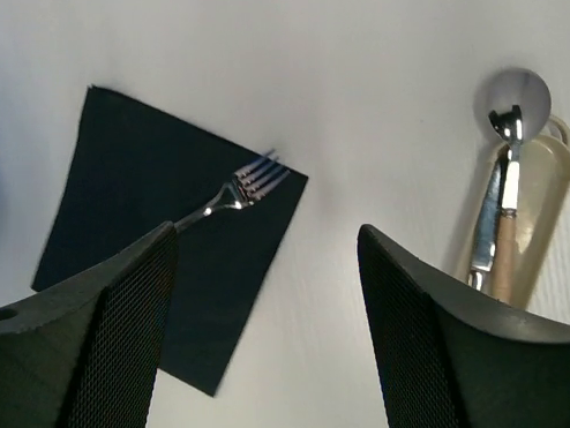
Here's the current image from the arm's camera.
With x increasing toward the image's left edge, which of the silver fork at pixel (252,184) or the spoon at pixel (518,104) has the smaller x? The spoon
Going sideways from the left border of the picture to the spoon at pixel (518,104), would the path cross the silver fork at pixel (252,184)'s horizontal position? Yes
